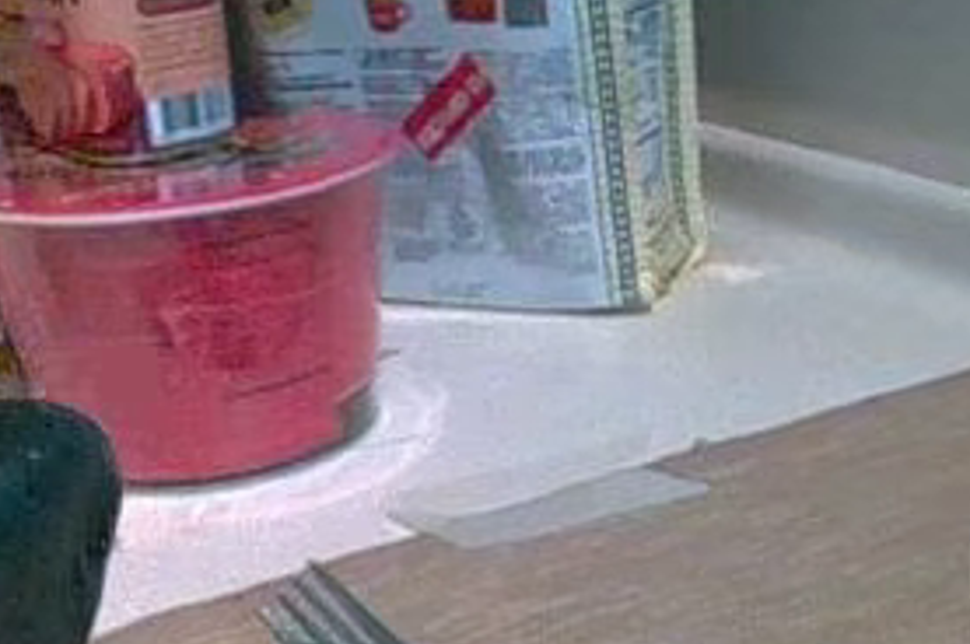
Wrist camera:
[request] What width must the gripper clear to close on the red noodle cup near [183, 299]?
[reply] About 4.0 in, judging by the image.
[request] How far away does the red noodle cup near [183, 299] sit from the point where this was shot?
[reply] About 14.5 in.
